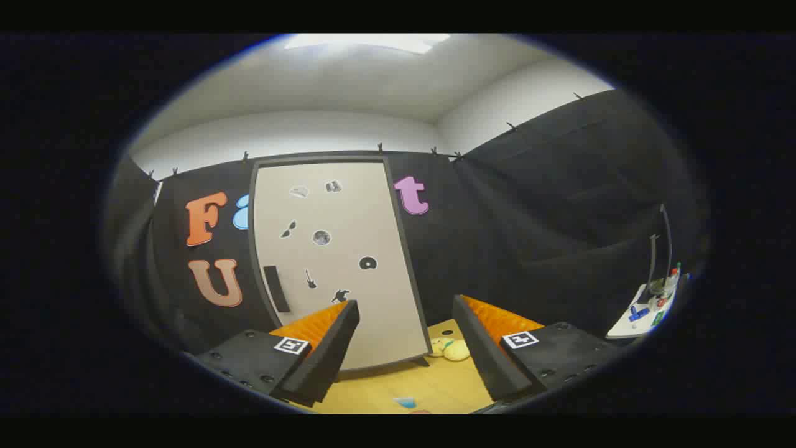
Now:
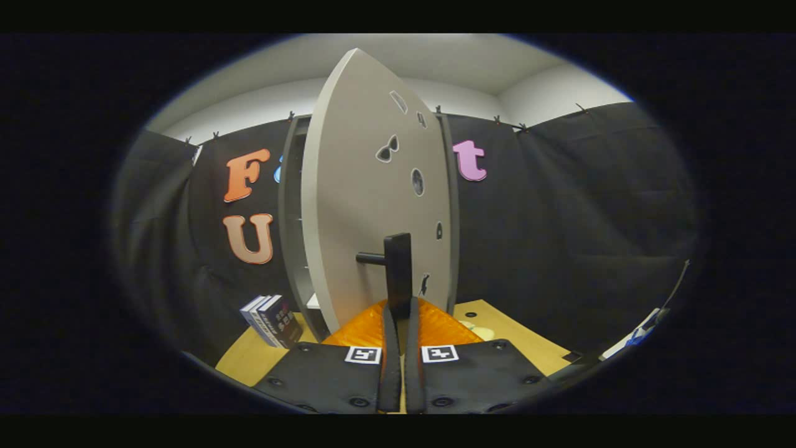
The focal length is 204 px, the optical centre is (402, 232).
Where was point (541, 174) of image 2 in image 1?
[479, 198]
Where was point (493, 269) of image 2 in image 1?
[450, 290]
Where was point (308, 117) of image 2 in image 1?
[272, 165]
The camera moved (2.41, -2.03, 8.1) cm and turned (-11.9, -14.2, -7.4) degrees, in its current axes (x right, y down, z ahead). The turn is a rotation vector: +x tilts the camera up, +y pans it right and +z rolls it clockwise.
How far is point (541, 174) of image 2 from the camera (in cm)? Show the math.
Same point in image 1: (479, 198)
Lens distortion: too large to triangulate
Depth ~ 98.8 cm
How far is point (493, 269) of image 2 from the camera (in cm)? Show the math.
Same point in image 1: (450, 290)
Lens distortion: too large to triangulate
Depth ~ 104.9 cm
